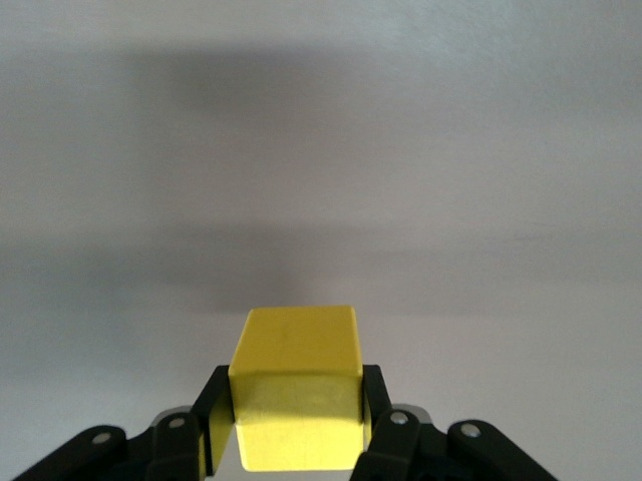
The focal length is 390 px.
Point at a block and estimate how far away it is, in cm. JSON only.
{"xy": [298, 402], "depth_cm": 13.6}
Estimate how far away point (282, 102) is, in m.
0.216
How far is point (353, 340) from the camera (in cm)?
15.2
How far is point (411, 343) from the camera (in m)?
0.291
